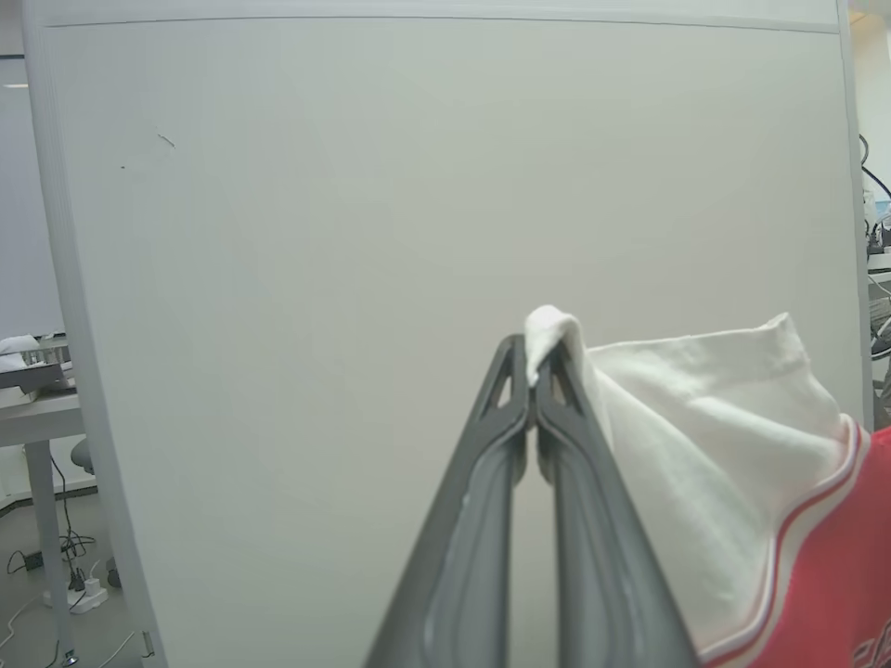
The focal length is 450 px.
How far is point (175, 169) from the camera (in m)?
0.481
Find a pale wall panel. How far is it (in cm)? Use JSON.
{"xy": [382, 231], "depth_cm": 52.8}
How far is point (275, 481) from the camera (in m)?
0.574
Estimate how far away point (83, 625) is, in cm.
123.7
